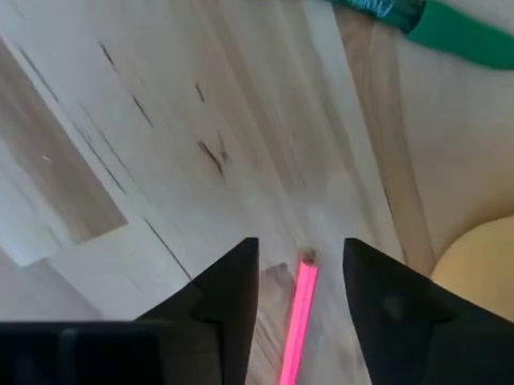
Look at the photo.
Ignoring sideways offset, the green pen located at (456, 31) is ahead of the fingertips along the approach axis by 0.021 m.
Measured at the fingertips, my distance to the thin pink stick located at (299, 314) is 0.049 m.
The lateral move that lines the hand up with the green pen located at (456, 31) is 0.046 m right.
